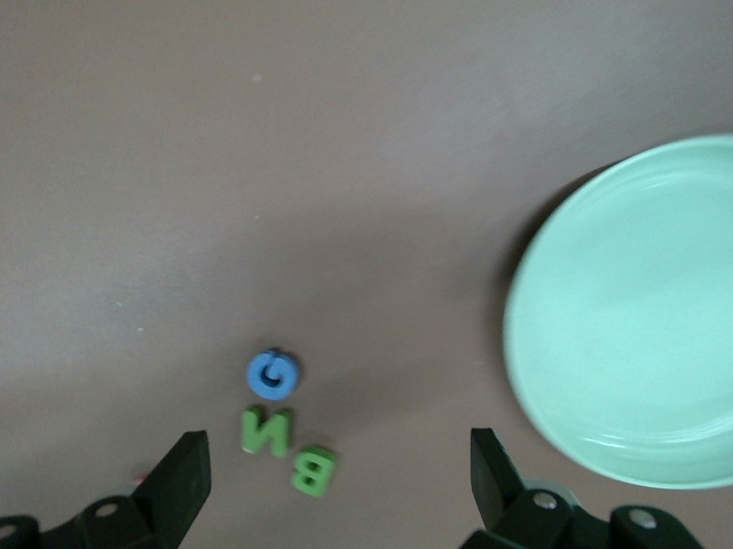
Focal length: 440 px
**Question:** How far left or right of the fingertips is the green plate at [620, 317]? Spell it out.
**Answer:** Right: sixteen centimetres

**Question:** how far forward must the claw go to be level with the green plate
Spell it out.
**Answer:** Ten centimetres

